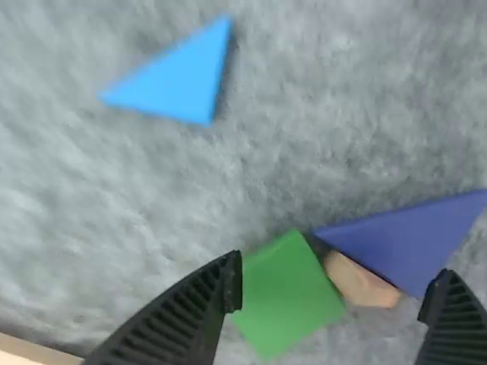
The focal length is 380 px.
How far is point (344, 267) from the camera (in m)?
0.132
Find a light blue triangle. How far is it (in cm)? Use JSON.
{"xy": [175, 76], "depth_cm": 11.8}
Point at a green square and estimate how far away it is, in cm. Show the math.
Position in the image: (285, 291)
Opposite edges: (235, 322), (323, 271)
Span in pixels = sqrt((323 - 235)^2 + (322 - 271)^2) = 102 px
Actual span: about 3.6 cm
Depth = focal length * actual span / span in pixels = 380 * 3.6 / 102 = 13.4 cm
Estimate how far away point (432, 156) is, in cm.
14.3
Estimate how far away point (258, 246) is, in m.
0.140
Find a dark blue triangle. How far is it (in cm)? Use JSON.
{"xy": [406, 240], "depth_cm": 13.7}
